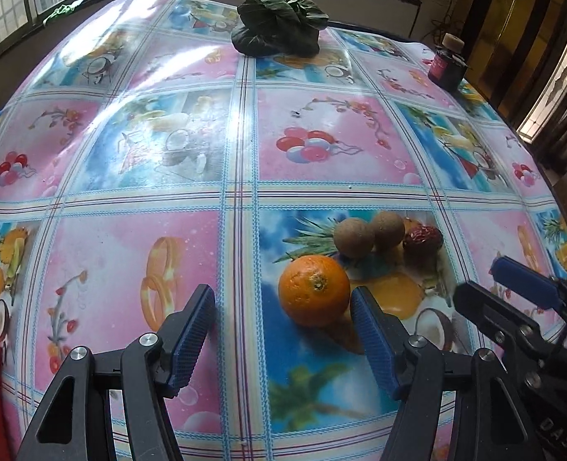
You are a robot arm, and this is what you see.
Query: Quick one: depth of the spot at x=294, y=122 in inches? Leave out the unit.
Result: 7.7
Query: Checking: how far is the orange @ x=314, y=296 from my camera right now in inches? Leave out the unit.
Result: 4.1
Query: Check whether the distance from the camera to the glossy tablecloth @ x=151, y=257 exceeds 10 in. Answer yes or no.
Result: no
